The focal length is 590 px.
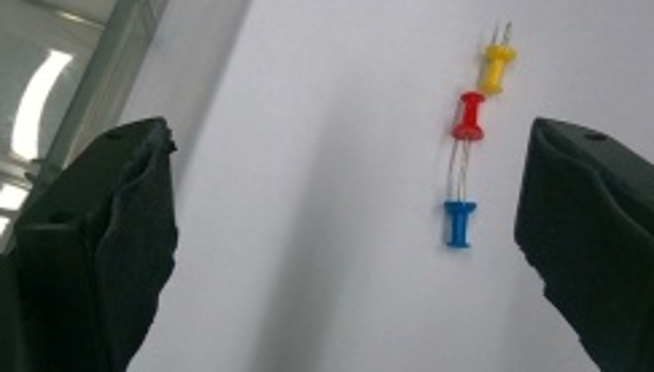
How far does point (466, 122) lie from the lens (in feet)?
0.560

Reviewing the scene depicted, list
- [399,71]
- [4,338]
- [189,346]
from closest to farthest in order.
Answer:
[4,338]
[189,346]
[399,71]

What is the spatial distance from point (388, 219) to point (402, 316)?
27 mm

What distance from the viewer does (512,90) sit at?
0.180 meters

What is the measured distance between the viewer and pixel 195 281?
159mm

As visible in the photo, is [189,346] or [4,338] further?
[189,346]

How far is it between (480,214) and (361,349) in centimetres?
5.2

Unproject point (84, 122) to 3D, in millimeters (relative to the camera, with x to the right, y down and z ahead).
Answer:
(-51, -13, 121)

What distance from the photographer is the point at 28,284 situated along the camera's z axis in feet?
0.217

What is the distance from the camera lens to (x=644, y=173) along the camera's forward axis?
8.1 centimetres

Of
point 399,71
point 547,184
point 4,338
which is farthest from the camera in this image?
point 399,71

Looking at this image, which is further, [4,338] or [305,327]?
[305,327]

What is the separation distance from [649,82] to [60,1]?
0.588 feet

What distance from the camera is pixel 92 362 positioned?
0.225 feet

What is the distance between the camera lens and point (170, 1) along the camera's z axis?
0.170 metres

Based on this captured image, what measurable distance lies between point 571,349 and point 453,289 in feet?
0.127

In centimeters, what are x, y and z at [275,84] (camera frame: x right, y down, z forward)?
(-1.5, -2.9, 17.0)

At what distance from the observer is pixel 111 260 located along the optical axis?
7.1 cm

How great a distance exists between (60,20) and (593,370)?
0.183 m

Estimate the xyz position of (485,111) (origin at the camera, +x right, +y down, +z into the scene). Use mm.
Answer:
(48, -22, 178)

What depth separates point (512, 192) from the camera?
6.90 inches

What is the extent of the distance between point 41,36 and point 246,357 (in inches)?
4.19
